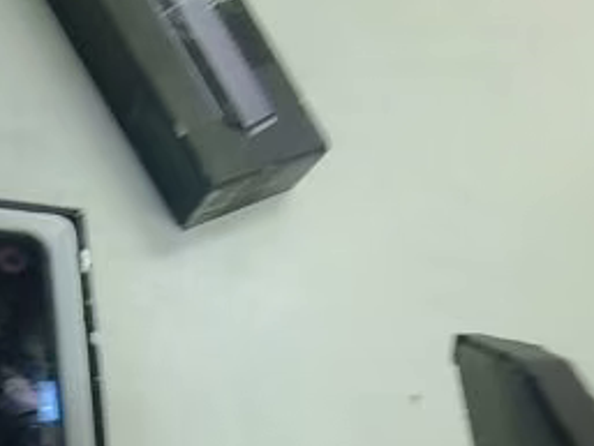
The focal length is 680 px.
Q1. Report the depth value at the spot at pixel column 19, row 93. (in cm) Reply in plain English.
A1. From where the picture was taken, the spot at pixel column 19, row 93 is about 22.4 centimetres away.

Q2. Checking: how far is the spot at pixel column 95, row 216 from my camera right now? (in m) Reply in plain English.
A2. The spot at pixel column 95, row 216 sits 0.217 metres from the camera.

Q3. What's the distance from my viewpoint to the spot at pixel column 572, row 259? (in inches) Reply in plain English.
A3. In this image, the depth of the spot at pixel column 572, row 259 is roughly 13.3 inches.

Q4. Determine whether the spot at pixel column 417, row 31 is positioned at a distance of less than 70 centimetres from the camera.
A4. yes

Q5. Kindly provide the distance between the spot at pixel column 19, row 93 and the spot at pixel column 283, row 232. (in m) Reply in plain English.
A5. Going straight from the spot at pixel column 19, row 93 to the spot at pixel column 283, row 232 covers 0.098 metres.

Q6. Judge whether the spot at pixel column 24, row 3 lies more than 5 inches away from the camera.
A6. yes

